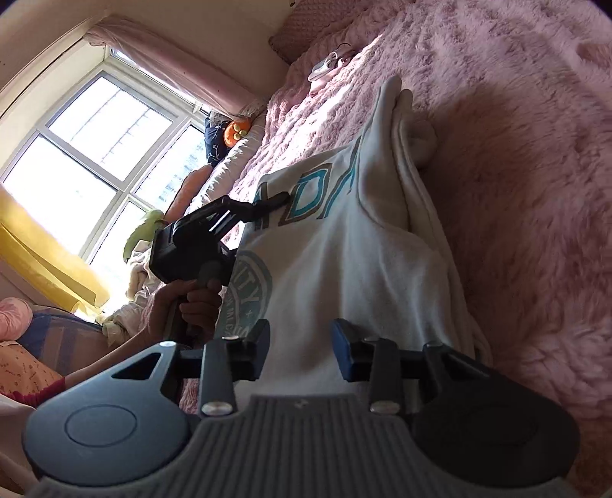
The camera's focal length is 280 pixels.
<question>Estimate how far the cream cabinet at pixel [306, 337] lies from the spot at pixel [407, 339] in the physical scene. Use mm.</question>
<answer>No cream cabinet in this image.</answer>
<question>Between the bedspread at pixel [535, 172] and the spot at pixel [272, 364], how far is it (mm)?</question>
<answer>About 195 millimetres.</answer>
<question>At what distance from the camera does the spot at pixel [507, 165] appear (mm)?</question>
<answer>About 127 millimetres.</answer>
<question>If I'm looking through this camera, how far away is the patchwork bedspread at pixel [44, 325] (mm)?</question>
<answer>No patchwork bedspread in this image.</answer>
